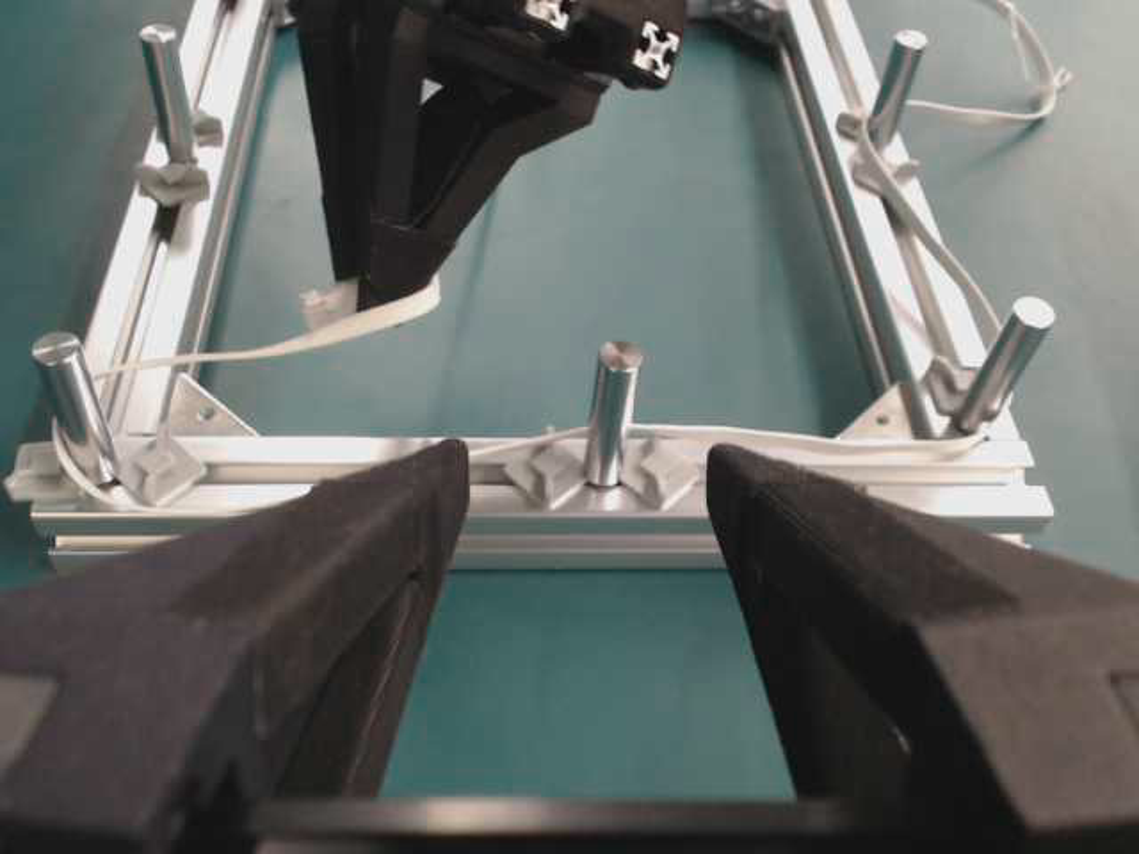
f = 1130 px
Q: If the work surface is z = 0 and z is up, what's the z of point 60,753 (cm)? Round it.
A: 24 cm
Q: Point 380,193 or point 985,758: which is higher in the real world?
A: Point 985,758
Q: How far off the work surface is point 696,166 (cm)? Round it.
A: 0 cm
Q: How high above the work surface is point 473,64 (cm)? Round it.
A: 16 cm
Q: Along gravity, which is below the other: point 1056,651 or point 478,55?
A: Point 478,55
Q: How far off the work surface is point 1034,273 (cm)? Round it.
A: 0 cm
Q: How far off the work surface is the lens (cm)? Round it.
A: 30 cm
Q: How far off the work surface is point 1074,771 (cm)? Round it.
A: 25 cm
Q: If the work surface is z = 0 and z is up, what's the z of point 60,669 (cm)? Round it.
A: 24 cm
